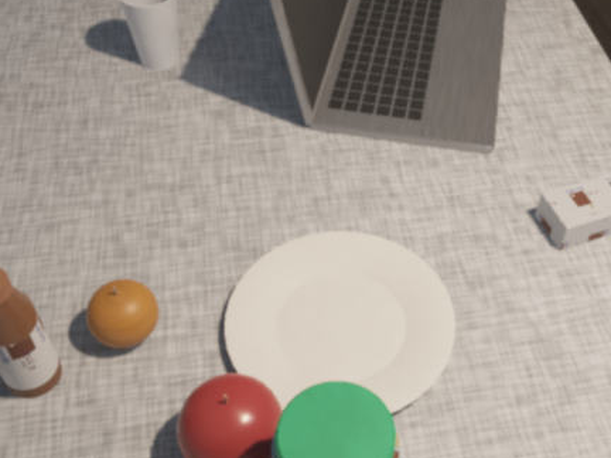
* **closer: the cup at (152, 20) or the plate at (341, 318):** The plate
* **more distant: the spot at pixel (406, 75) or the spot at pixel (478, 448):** The spot at pixel (406, 75)
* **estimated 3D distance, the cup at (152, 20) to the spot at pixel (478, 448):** 606 millimeters
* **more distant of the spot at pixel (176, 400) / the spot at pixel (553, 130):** The spot at pixel (553, 130)
